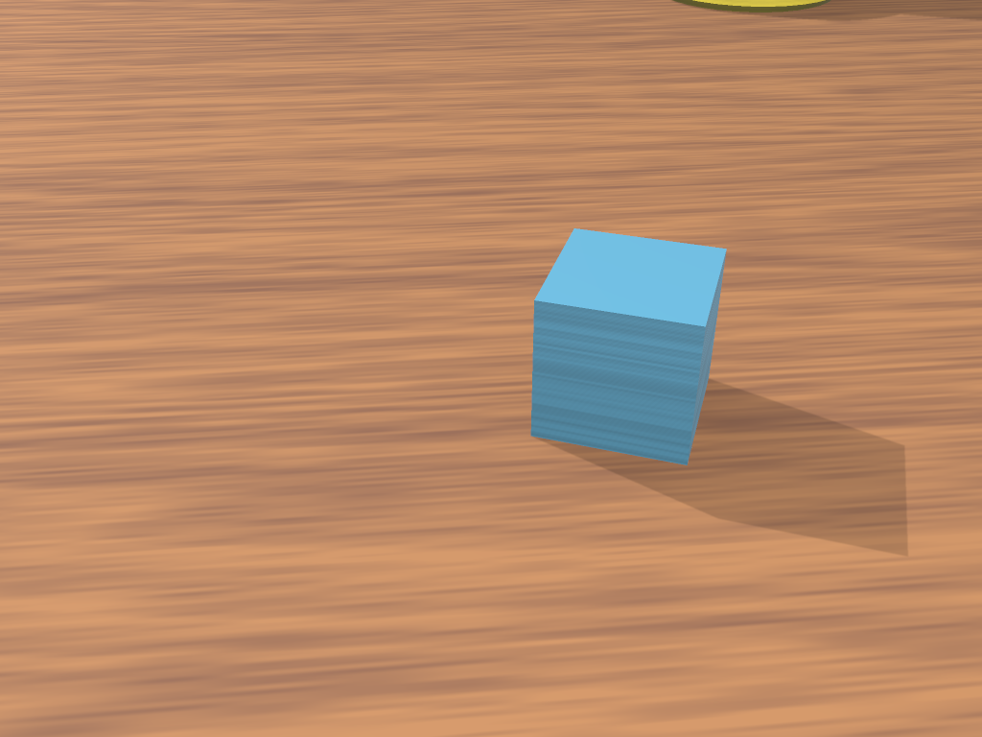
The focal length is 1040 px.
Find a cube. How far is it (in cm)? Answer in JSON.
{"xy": [625, 344], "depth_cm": 22.1}
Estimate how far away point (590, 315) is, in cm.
21.9
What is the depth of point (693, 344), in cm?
21.6
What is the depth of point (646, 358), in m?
0.22
